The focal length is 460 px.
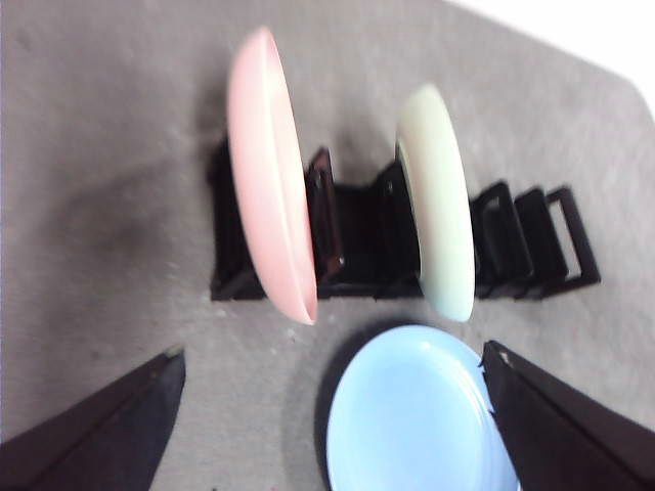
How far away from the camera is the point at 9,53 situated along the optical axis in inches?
14.33

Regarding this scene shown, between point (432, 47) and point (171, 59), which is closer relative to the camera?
point (171, 59)

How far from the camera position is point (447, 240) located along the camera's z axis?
1.032 feet

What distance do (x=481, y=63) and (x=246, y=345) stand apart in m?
0.564

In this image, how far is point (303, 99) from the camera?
0.497 meters

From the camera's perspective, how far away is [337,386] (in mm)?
397

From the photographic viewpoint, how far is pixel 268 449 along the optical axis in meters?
0.349

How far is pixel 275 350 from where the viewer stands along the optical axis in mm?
380

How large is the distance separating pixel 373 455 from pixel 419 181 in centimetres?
22.8

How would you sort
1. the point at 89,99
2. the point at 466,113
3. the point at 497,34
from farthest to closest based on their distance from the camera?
1. the point at 497,34
2. the point at 466,113
3. the point at 89,99

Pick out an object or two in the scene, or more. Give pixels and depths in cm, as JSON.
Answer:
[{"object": "pink plate", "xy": [268, 174], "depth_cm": 25.3}, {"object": "green plate", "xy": [439, 199], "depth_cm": 31.2}, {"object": "rack", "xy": [353, 230], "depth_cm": 45.4}, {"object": "blue plate", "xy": [415, 414], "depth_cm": 42.0}]

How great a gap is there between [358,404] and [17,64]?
386 millimetres

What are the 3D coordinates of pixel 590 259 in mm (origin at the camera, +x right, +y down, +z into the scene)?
(277, 14, 508)

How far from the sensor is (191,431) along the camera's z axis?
1.077ft

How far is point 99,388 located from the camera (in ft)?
1.020

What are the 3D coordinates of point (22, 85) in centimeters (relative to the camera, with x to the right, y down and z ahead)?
(-24.2, -12.5, 36.0)

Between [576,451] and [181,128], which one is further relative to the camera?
[181,128]

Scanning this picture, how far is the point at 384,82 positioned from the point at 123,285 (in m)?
0.392
